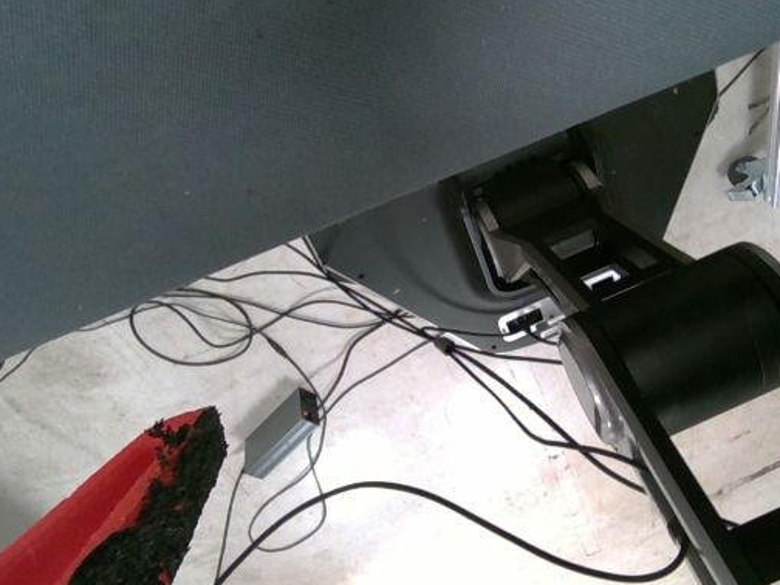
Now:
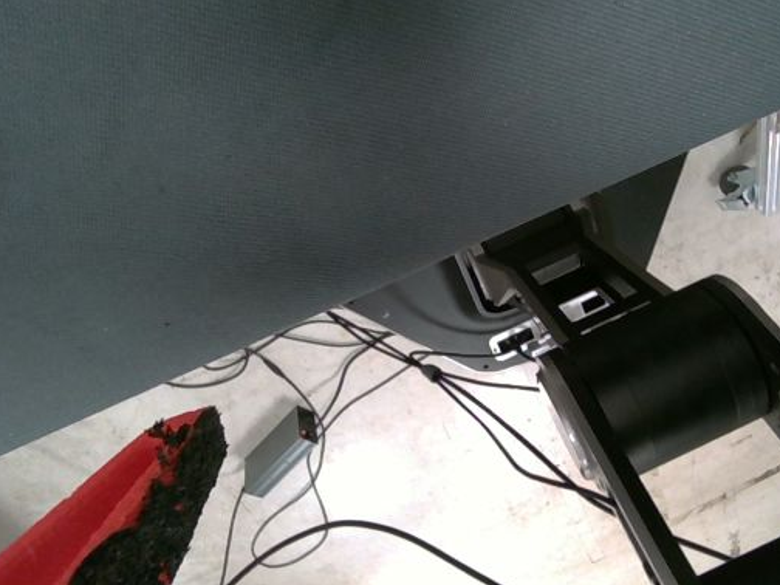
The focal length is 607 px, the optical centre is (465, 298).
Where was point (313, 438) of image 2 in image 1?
[314, 420]
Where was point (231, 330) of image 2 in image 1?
[310, 207]
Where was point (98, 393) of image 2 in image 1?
[170, 269]
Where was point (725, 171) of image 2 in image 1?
[733, 161]
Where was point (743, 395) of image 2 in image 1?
[769, 360]
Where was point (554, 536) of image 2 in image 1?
[551, 527]
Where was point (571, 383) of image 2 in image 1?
[598, 344]
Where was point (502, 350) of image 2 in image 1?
[510, 330]
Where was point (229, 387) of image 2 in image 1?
[232, 366]
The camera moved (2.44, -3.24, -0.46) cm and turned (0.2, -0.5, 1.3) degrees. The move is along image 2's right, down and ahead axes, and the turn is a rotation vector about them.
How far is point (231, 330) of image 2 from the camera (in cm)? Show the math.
Match in image 1: (310, 207)
Lens distortion: small
Without the rotation = (310, 207) rotated by (-0.2, 0.5, -1.3) degrees = (314, 213)
Shift in y = 213 - 330 = -117 px
Pixels from centre = 213 - 298 = -85 px
Depth = (focal length * move down - pixels from centre * move ahead) / shift = (607 * (-3.24) - (-85) * (-0.46)) / (-117) = (-1966.68 - 39.1) / (-117) = -2005.78 / (-117) = 17.1 cm
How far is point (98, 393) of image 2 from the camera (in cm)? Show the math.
Match in image 1: (170, 269)
Lens distortion: small
Without the rotation = (170, 269) rotated by (-0.2, 0.5, -1.3) degrees = (176, 278)
Shift in y = 278 - 393 = -115 px
Pixels from centre = 278 - 298 = -20 px
Depth = (focal length * move down - pixels from centre * move ahead) / shift = (607 * (-3.24) - (-20) * (-0.46)) / (-115) = (-1966.68 - 9.2) / (-115) = -1975.88 / (-115) = 17.2 cm
